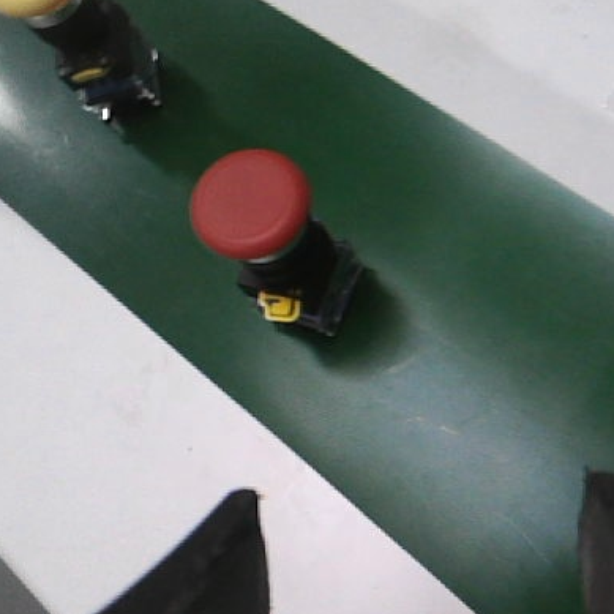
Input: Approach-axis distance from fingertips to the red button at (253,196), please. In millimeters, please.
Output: 139
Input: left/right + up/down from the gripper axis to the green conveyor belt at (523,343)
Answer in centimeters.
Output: 3.5 right and 3.4 down
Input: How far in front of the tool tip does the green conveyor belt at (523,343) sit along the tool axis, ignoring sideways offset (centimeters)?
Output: 16.8
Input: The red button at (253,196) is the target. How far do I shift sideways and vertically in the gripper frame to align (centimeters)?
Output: 5.4 left and 2.5 up
